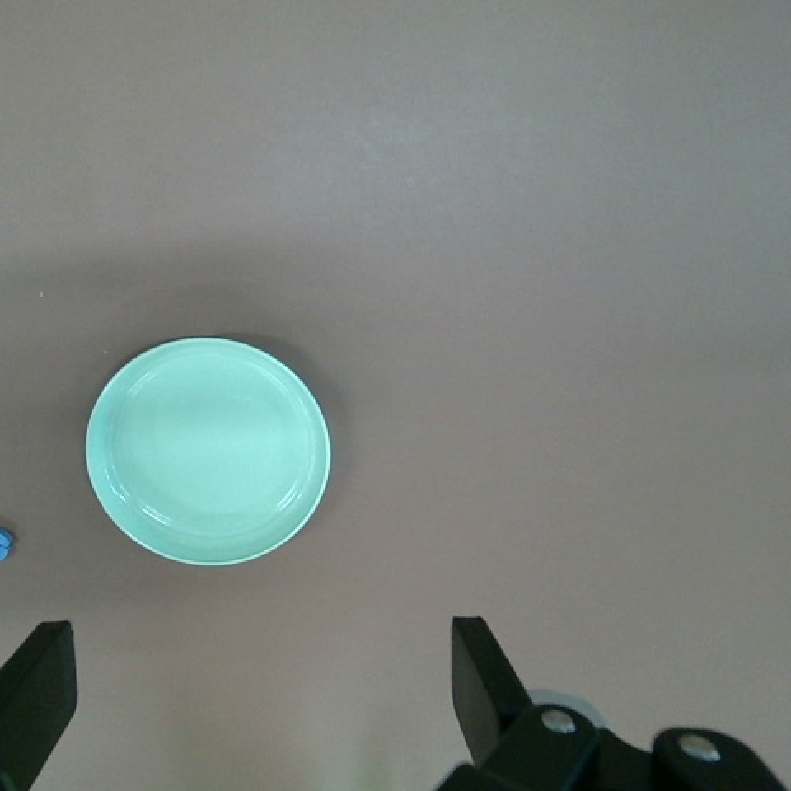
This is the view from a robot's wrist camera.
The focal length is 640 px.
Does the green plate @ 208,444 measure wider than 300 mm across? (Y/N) N
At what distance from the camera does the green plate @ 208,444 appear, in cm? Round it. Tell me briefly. The green plate @ 208,444 sits 54 cm from the camera.
